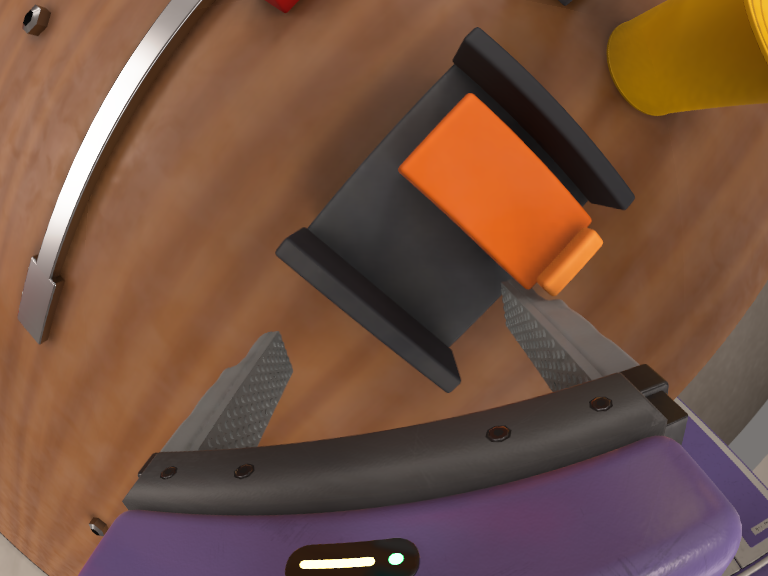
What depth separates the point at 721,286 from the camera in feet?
0.778

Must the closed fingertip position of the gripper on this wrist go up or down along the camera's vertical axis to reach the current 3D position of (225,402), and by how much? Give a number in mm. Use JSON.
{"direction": "down", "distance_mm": 20}

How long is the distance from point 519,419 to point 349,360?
20.2 centimetres

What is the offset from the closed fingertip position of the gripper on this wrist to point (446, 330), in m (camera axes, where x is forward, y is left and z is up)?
(0.019, -0.029, -0.003)

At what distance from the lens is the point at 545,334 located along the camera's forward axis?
0.396ft

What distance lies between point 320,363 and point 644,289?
246mm

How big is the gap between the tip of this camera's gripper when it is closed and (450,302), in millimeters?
36

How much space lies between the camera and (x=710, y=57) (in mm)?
109

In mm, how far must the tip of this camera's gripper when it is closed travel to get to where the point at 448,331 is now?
36

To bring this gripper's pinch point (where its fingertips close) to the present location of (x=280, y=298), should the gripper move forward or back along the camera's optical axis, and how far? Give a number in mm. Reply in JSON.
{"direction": "forward", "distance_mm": 63}

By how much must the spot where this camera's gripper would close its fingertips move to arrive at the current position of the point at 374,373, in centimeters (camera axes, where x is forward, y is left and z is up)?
(7.8, 1.1, -4.0)

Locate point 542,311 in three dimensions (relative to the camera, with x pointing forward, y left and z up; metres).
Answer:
(0.132, -0.058, -0.009)

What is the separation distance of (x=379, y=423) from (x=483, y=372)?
8.6 cm

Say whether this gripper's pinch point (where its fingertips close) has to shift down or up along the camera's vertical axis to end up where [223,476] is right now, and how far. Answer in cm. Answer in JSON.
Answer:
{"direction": "down", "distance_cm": 1.8}

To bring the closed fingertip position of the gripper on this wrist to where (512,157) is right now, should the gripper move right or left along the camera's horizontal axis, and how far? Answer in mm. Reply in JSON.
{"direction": "right", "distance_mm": 43}

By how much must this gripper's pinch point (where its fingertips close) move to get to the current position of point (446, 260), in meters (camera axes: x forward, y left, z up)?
(0.007, -0.028, 0.034)

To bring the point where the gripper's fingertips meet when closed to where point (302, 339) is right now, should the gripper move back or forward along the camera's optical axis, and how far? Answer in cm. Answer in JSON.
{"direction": "forward", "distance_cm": 7.2}

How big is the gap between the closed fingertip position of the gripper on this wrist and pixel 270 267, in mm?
102

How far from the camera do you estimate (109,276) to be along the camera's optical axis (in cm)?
24.6

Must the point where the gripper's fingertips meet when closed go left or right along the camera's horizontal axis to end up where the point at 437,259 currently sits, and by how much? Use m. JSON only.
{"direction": "right", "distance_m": 0.023}
